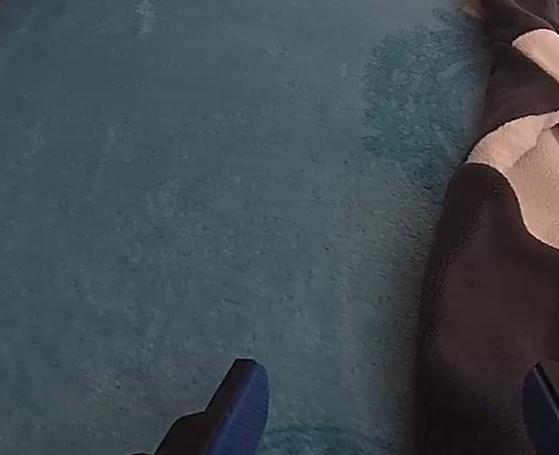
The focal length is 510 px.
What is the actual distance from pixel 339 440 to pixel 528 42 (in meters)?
0.223

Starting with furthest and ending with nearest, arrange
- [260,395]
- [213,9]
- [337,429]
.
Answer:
[213,9] → [337,429] → [260,395]

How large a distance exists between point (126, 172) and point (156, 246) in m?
0.032

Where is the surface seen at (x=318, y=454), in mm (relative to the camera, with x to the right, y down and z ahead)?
(10, 69, 142)

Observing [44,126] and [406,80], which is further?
[406,80]

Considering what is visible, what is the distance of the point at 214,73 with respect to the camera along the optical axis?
21.6 centimetres

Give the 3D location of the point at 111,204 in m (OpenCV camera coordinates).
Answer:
(-0.059, -0.008, 0.170)

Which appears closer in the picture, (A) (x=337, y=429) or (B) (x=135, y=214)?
(A) (x=337, y=429)

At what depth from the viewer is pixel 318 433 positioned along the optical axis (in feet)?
0.479

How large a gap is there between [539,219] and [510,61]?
9.9 cm

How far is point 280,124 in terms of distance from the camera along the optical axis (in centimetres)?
21.0

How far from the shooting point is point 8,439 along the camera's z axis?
122mm

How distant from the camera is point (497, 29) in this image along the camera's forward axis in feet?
0.870

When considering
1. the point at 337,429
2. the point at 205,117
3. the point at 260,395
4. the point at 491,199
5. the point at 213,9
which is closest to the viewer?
the point at 260,395

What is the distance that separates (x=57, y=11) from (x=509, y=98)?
22.2cm

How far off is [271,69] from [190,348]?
0.441 ft

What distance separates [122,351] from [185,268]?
1.39 inches

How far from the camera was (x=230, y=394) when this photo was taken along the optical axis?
4.00 inches

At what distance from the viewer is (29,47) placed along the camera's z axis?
0.197 metres

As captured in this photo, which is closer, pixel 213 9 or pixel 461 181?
pixel 461 181

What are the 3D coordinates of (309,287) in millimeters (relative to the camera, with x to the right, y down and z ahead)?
(10, 20, 172)

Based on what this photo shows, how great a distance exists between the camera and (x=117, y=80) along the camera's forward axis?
0.200m

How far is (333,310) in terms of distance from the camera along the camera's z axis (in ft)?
0.557
